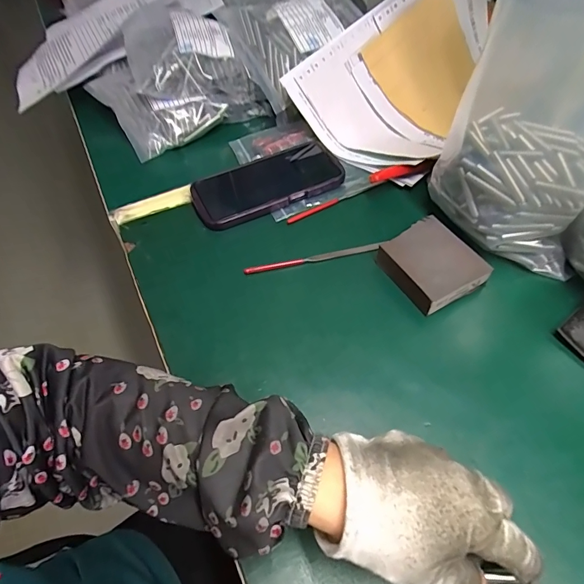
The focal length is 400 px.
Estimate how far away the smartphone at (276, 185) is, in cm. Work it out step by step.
Opposite edges: (195, 211), (338, 160)
Physical span across the line of sight ≈ 17.4 cm
Span in pixels = √((338 − 195)² + (211 − 160)²) = 152 px
Depth = focal length × physical span / span in pixels = 400 × 17.4 / 152 = 45.8 cm
